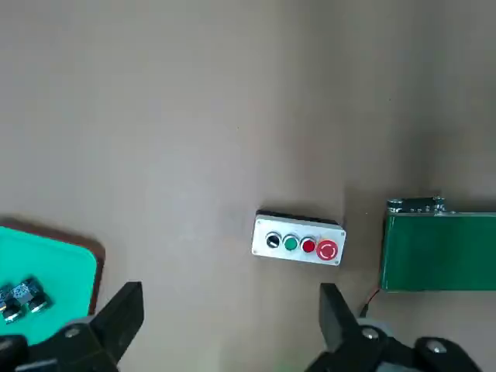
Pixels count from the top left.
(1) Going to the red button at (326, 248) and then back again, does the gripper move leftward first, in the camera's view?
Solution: no
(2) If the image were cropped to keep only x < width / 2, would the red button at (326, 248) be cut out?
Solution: yes
